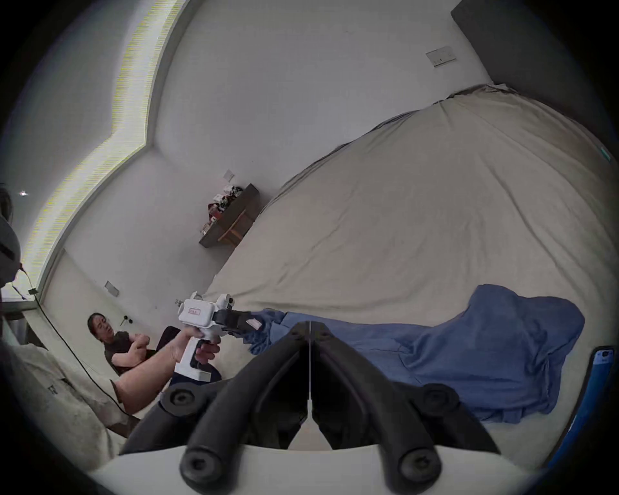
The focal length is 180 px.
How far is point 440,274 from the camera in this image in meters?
0.239

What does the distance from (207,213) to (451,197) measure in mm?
2708

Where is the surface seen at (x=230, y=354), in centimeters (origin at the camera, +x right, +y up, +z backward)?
(-24.7, -33.5, -48.1)

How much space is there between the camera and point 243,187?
1999 millimetres

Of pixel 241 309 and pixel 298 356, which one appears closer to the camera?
pixel 298 356

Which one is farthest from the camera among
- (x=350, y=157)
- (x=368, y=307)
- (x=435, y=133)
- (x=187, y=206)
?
(x=187, y=206)

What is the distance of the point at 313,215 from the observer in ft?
2.423

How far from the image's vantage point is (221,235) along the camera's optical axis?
1.791 metres

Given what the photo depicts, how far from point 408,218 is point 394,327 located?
9.56 inches

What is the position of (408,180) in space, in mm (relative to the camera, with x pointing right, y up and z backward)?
(280, 192, -448)

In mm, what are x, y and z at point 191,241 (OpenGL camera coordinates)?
(-1595, 86, -2162)

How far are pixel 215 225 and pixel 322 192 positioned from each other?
1.306 m

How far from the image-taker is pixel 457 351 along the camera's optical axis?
0.150m

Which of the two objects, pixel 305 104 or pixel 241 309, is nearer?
pixel 241 309

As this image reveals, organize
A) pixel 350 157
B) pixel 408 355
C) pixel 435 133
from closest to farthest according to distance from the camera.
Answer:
1. pixel 408 355
2. pixel 435 133
3. pixel 350 157

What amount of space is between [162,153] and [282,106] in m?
2.157

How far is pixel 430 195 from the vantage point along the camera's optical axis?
0.356 meters

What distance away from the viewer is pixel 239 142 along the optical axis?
1.501 m

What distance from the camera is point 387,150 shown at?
0.682m

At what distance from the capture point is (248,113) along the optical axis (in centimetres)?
121.6

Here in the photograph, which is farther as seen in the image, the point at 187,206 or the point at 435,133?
the point at 187,206

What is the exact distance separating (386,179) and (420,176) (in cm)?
12.7

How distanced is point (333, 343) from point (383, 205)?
45.3cm
